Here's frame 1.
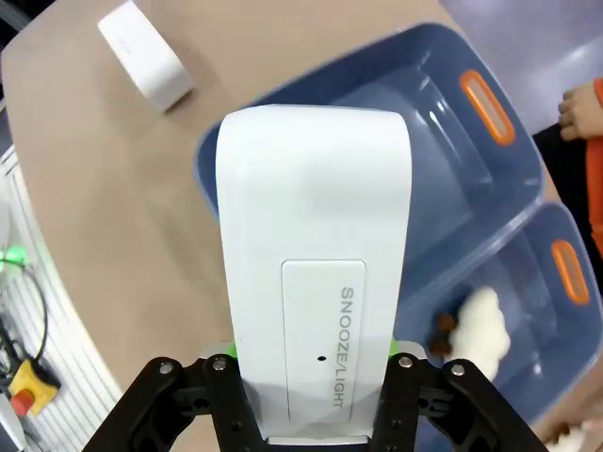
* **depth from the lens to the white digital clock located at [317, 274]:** 8.4 cm
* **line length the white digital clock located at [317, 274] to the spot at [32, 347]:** 67.8 cm
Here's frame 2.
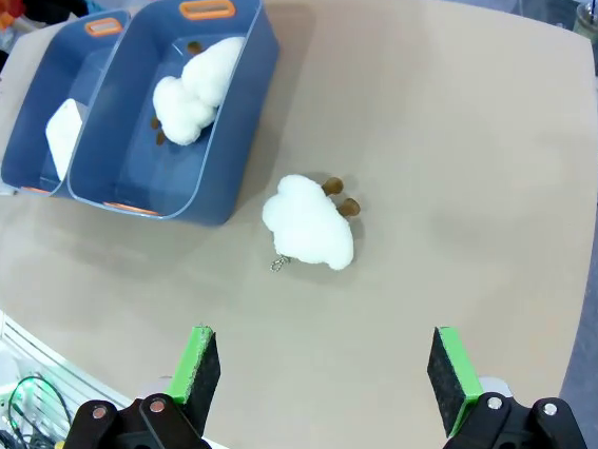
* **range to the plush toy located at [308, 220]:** 36.4 cm
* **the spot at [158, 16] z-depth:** 44.6 cm
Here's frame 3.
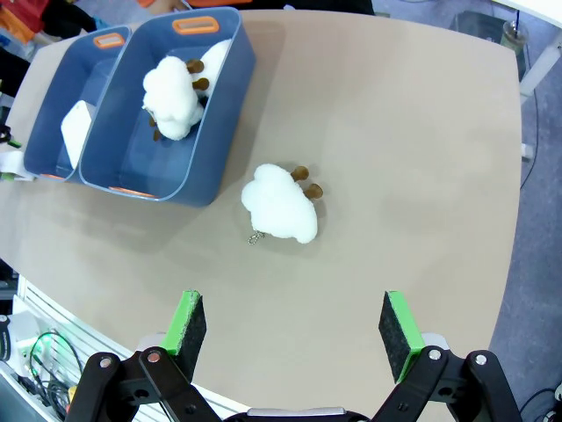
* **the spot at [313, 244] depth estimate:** 39.1 cm
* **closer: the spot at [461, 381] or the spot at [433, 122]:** the spot at [461, 381]
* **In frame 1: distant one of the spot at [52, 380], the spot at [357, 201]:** the spot at [52, 380]
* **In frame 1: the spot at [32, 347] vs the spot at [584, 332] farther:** the spot at [32, 347]
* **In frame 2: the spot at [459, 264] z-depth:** 35.9 cm
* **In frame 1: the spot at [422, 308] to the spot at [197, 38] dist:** 40.6 cm
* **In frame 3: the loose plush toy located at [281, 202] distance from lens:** 36.3 cm
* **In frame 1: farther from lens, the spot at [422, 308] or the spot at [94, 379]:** the spot at [94, 379]
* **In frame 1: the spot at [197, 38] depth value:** 35.4 cm
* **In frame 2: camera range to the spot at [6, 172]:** 47.1 cm
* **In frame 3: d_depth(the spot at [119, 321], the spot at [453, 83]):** 7.3 cm
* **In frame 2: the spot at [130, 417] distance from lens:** 9.1 cm
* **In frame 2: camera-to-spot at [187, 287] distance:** 43.7 cm
